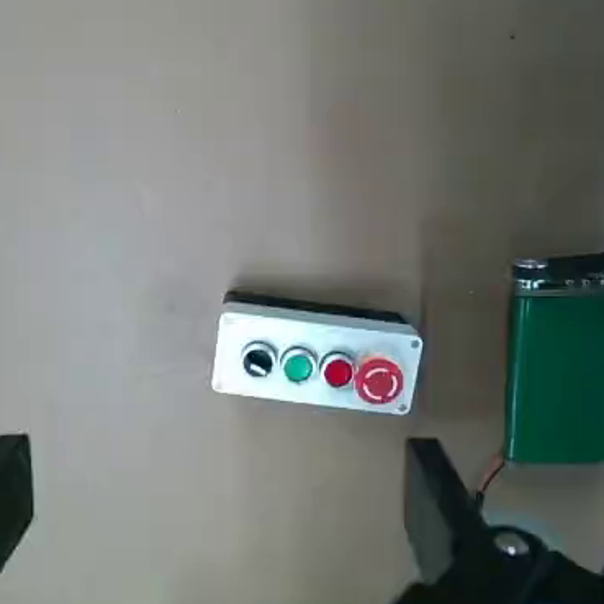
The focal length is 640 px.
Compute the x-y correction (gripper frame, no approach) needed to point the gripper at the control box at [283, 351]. Go 2.5 cm to the right and 8.7 cm down.
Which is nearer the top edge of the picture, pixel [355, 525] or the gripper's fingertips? The gripper's fingertips are closer to the top edge than pixel [355, 525].
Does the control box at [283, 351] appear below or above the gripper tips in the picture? The control box at [283, 351] appears above the gripper tips in the picture.
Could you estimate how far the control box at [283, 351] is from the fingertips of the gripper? 37.5 cm, roughly.
